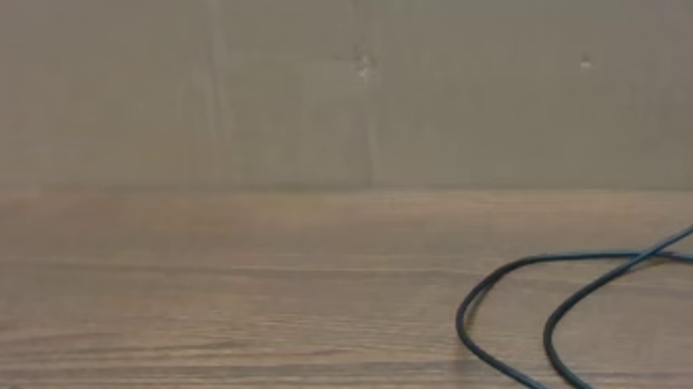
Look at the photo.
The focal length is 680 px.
What's the straight distance from the point at (x=80, y=365) over to the point at (x=17, y=286)?
[A] 10 cm
[B] 39 cm
[C] 24 cm
[D] 15 cm
-> D
How far does the camera sit from the point at (x=440, y=175)?
[A] 64 cm
[B] 31 cm
[C] 134 cm
[D] 15 cm
-> A
Can you tell me whether the point at (x=80, y=365) or the point at (x=677, y=102) is closer to the camera?
[A] the point at (x=80, y=365)
[B] the point at (x=677, y=102)
-> A
What distance separates the point at (x=323, y=146) from the point at (x=259, y=32)?
[A] 6 cm
[B] 12 cm
-> B
Is the camera closer to the point at (x=17, y=286) than to the point at (x=323, y=146)?
[A] No
[B] Yes
-> B
I want to know how far the point at (x=259, y=32) is from the camera.
[A] 27 cm
[B] 41 cm
[C] 63 cm
[D] 97 cm
-> C
is the camera less than 30 cm away from the point at (x=140, y=192)
[A] No
[B] Yes
-> A
